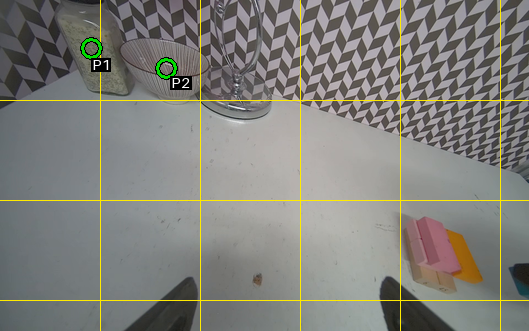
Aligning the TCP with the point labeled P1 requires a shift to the left.
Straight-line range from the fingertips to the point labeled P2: 349 mm.
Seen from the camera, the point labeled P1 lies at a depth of 236 mm.
